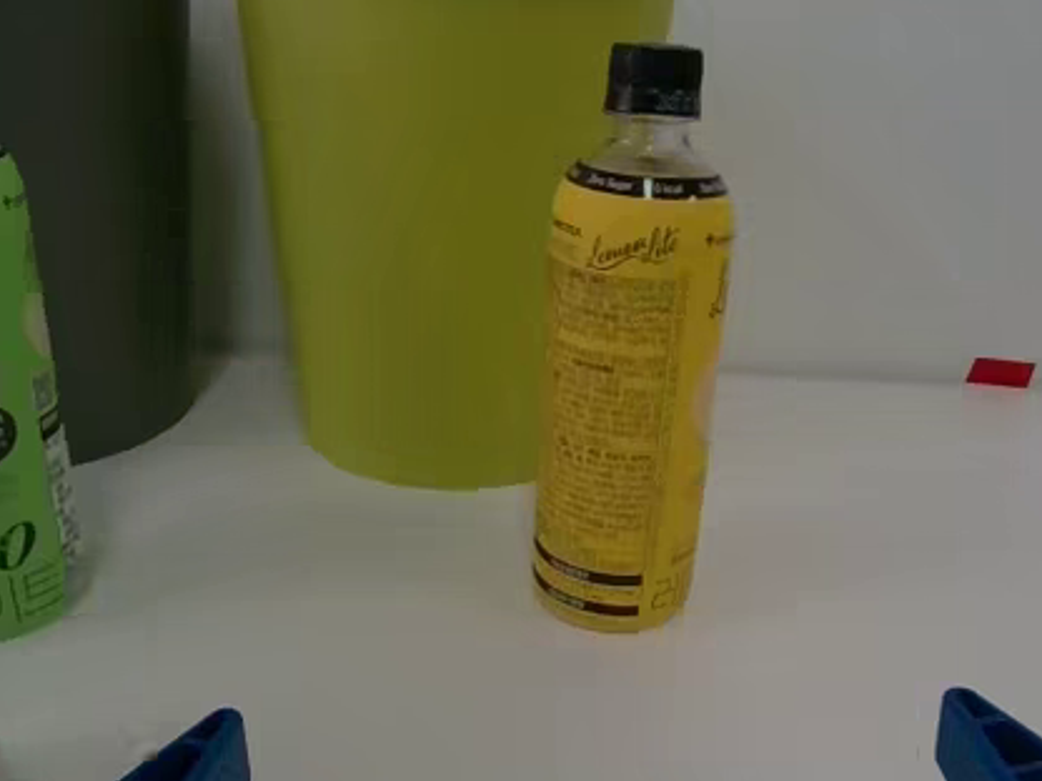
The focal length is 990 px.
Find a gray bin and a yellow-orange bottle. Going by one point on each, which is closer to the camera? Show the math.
Gray bin: at (86, 219), depth ≈ 41.7 cm
Yellow-orange bottle: at (632, 354), depth ≈ 32.0 cm
Depths: 32.0 < 41.7
Closer: yellow-orange bottle
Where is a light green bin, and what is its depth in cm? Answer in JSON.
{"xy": [439, 219], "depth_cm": 40.4}
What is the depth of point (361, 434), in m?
0.459
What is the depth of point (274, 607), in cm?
37.1
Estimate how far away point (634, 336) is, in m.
0.317
